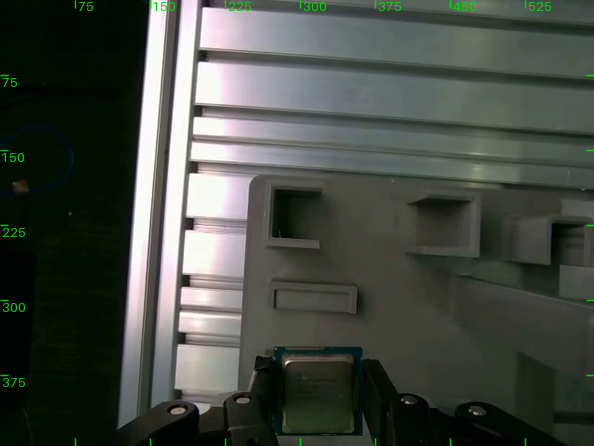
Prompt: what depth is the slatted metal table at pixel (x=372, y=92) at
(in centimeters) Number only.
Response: 26.0

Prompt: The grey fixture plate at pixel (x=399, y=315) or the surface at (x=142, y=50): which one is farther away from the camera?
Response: surface at (x=142, y=50)

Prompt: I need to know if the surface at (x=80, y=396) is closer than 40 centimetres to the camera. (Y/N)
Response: N.

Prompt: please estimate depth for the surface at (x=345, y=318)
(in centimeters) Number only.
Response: 24.9

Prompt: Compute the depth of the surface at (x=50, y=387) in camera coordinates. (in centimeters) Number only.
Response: 108.6

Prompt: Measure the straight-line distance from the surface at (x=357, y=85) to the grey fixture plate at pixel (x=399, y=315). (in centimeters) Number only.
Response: 16.4

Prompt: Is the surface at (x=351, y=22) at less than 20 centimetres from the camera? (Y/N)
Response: N.

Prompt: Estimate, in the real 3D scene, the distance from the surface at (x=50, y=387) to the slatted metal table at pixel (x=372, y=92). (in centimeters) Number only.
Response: 128.1

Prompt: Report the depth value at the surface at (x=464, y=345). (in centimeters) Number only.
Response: 25.0

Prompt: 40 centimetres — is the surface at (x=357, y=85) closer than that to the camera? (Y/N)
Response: Y.

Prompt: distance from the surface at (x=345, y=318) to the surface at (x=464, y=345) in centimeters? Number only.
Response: 8.5

